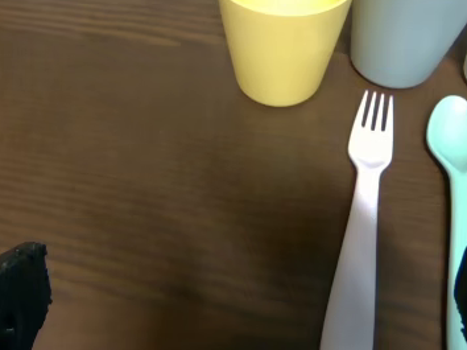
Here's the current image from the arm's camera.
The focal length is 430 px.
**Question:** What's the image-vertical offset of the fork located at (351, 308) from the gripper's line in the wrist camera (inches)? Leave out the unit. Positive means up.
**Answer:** -3.6

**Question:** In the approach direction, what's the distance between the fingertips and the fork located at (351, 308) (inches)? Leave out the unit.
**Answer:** 2.6

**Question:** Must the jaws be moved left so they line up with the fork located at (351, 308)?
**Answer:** No.

